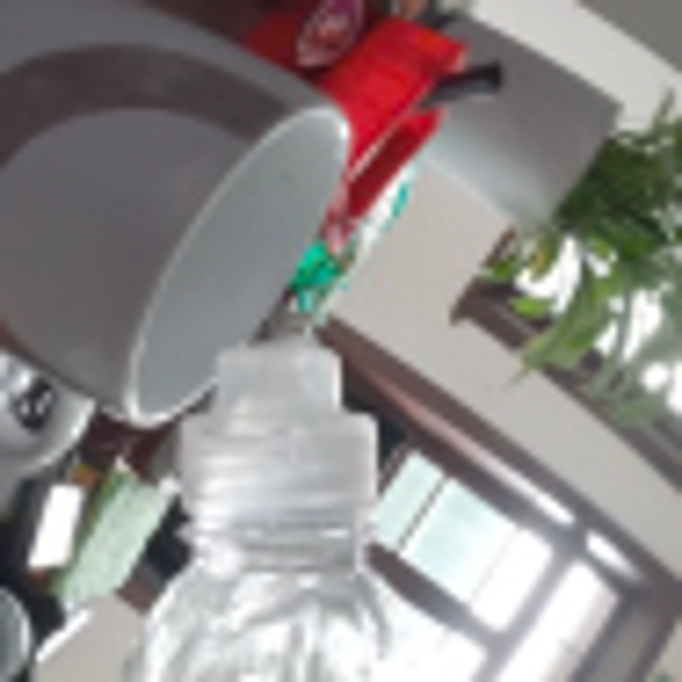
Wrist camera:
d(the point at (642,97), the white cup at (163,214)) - 1303 mm
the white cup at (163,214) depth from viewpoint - 98 mm
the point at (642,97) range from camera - 1112 mm
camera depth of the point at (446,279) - 3495 mm
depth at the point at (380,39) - 356 mm
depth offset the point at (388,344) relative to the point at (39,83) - 3362 mm
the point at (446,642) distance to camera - 3340 mm
